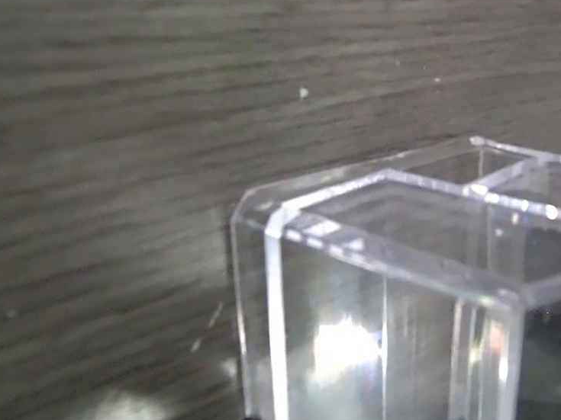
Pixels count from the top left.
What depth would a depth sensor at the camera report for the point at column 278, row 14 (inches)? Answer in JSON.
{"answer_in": 3}
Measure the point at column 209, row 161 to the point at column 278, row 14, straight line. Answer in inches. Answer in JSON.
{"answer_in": 1}
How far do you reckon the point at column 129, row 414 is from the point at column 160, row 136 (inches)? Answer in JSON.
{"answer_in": 2}
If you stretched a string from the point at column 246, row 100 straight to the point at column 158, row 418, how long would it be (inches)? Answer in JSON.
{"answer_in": 2}
